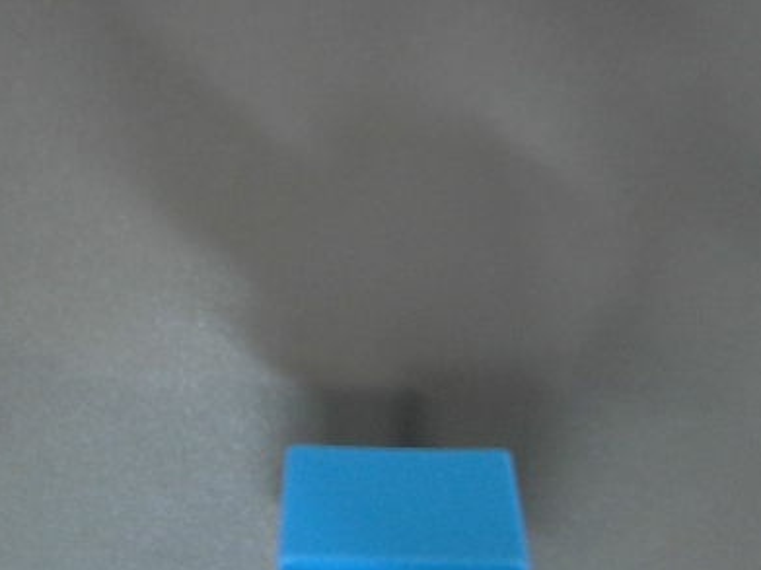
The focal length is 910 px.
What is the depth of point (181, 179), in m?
0.122
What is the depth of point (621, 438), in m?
0.144
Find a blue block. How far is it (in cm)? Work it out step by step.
Pixel: (403, 555)
Opposite edges: (281, 565), (528, 565)
Apparent size = 528 - 281 = 247 px
Real size ≈ 3.1 cm
Depth = focal length × real size / apparent size = 910 × 3.1 / 247 = 11.4 cm
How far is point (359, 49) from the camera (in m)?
0.110
